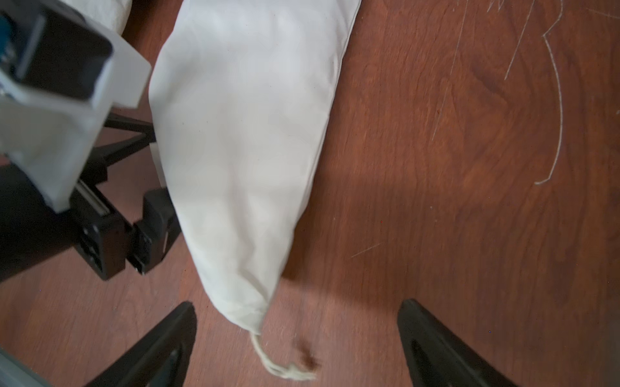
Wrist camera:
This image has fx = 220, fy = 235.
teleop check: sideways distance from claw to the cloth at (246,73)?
4.5 centimetres to the left, more or less.
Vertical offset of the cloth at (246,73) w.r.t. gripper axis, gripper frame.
Moving 8.8 centimetres up aligns it.
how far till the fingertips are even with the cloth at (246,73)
13.6 centimetres forward.
